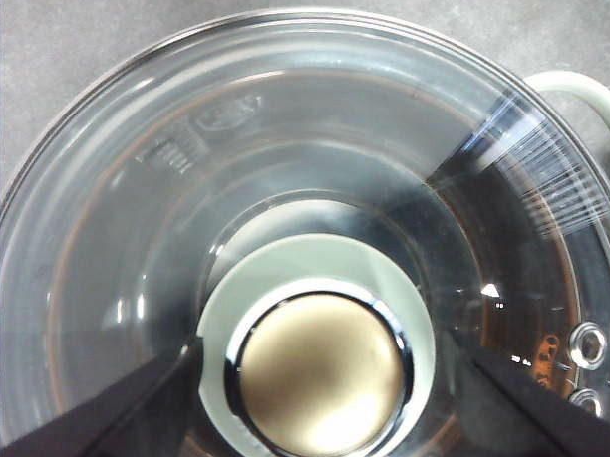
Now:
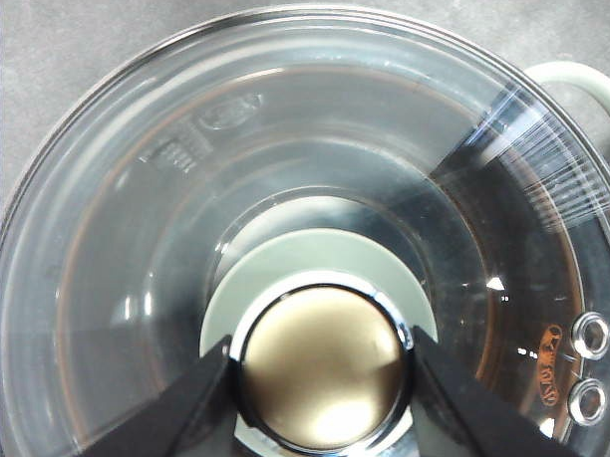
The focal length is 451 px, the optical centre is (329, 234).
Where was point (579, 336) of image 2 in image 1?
[576, 345]
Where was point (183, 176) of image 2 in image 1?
[179, 177]
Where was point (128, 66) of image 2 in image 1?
[125, 65]
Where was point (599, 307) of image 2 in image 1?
[595, 316]
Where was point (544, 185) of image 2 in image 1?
[541, 192]
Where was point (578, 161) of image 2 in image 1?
[575, 169]
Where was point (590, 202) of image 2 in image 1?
[587, 210]
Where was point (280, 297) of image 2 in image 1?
[277, 304]
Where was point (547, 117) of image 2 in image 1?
[544, 125]
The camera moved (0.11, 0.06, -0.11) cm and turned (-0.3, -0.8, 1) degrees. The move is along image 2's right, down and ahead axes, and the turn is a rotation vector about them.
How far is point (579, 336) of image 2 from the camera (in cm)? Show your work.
Same point in image 1: (576, 345)
Lens distortion: small
Corrected for the turn = (576, 345) rotated by (0.3, 0.8, -1) degrees = (586, 339)
Shift in x = 586 - 579 = 7 px, too small to triangulate
Estimated depth ~ 17.2 cm
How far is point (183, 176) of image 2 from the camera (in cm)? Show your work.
Same point in image 1: (179, 177)
Lens distortion: small
Corrected for the turn = (179, 177) rotated by (0.3, 0.8, -1) degrees = (185, 177)
Shift in x = 185 - 183 = 2 px, too small to triangulate
Estimated depth ~ 22.1 cm
